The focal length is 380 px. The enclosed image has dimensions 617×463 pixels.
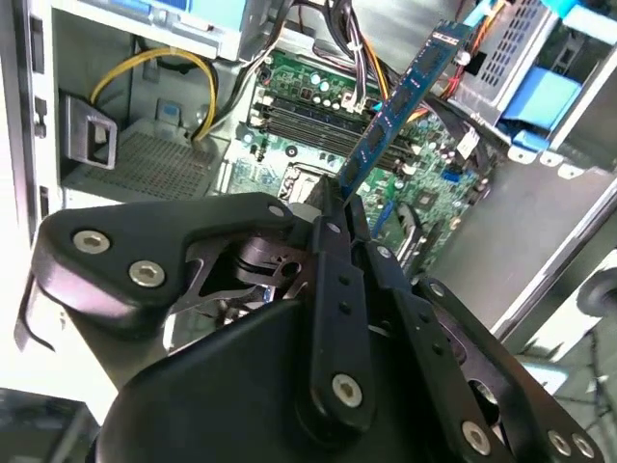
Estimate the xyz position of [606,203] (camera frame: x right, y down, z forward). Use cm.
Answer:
(18.0, -1.6, 22.6)

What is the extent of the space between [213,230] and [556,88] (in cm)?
20.3

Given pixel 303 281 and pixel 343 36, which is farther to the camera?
pixel 343 36

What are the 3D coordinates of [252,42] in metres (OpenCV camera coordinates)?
(-0.032, -0.108, 0.221)

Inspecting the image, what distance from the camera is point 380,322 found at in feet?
0.326

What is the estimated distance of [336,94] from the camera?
1.109ft

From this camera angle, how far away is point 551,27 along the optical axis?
7.69 inches

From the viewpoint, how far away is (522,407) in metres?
0.085

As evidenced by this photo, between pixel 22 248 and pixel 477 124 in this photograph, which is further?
pixel 477 124

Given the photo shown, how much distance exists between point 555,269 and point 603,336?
388 millimetres

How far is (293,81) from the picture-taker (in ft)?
1.098

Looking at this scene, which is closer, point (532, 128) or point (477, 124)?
point (532, 128)

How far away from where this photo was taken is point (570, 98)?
0.203 metres

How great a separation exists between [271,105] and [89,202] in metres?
0.173

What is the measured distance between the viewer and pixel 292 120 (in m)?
0.348

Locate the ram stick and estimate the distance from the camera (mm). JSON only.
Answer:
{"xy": [404, 100], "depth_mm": 142}

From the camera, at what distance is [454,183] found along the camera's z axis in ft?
1.262

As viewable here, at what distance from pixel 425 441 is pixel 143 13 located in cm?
20.6
